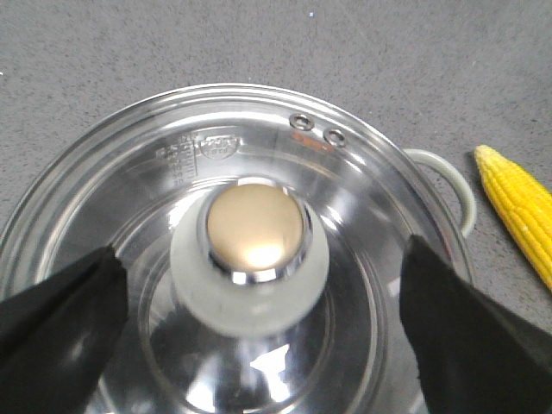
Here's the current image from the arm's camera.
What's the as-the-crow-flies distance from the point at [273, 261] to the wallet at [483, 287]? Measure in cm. I can't see the wallet here.
Estimate the true distance between the point at [79, 164] and the round gold-capped lid knob at [253, 252]. Measure in cm. 13.4 centimeters.
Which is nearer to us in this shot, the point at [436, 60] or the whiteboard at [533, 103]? I can't answer that: there isn't a whiteboard in the photo.
How much distance separates the camera from the point at [478, 76]? Measure in cm. 50.5 centimeters.
Find the distance between the point at [116, 108] and the camera. Measure in cm. 41.9 centimeters.
